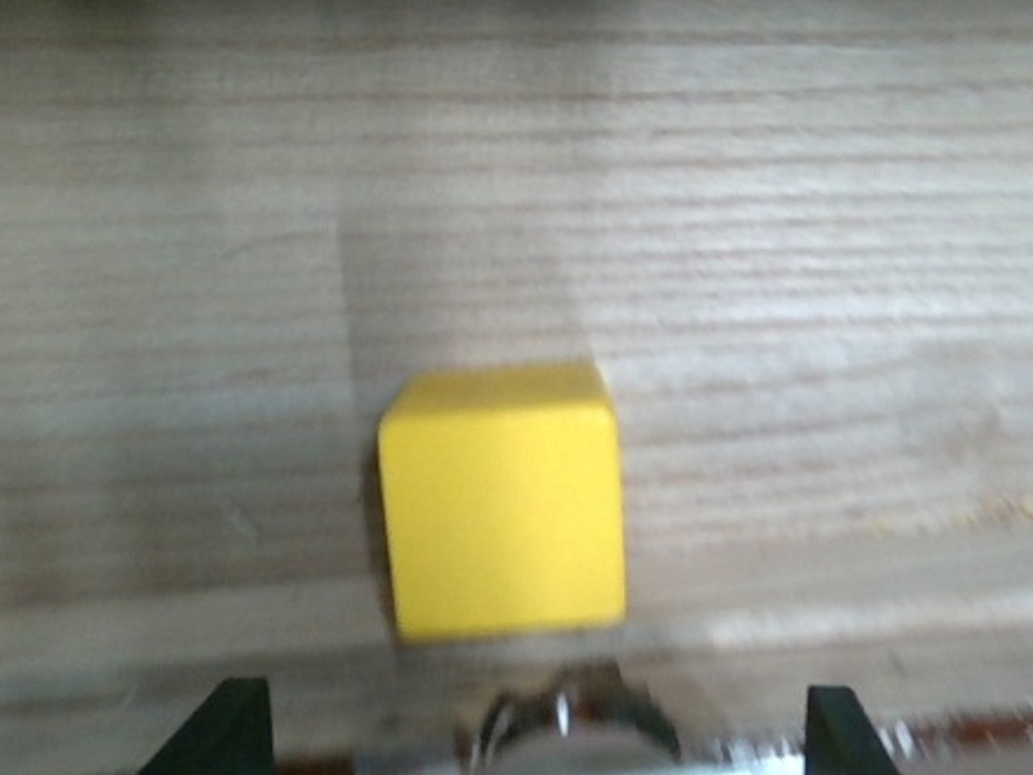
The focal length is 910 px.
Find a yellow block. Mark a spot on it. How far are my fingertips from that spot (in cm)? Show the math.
Where the fingertips would meet: pixel (547, 707), depth ≈ 16.4 cm
Yellow block: pixel (498, 456), depth ≈ 18.5 cm
Forward = object depth - fingertip depth = 18.5 - 16.4 = 2.1 cm
Right of the fingertips ≈ -1.1 cm
Down from the fingertips ≈ -4.4 cm
Straight-line distance = sqrt(forward^2 + right^2 + down^2) = sqrt(2.1^2 + (-1.1)^2 + (-4.4)^2) = 5.0 cm
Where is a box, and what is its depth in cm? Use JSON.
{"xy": [907, 191], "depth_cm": 23.2}
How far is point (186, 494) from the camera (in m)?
0.231
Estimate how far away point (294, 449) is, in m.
0.231
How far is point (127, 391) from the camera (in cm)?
22.5
